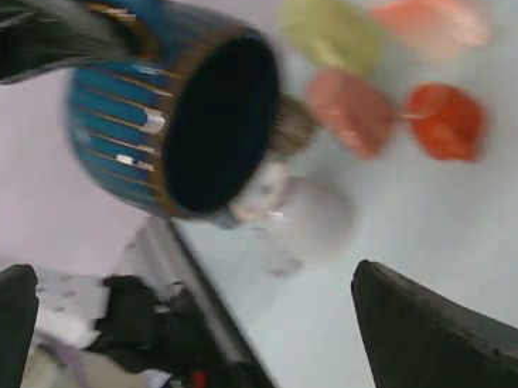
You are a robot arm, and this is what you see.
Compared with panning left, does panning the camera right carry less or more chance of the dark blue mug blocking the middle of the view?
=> less
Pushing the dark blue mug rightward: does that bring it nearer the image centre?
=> yes
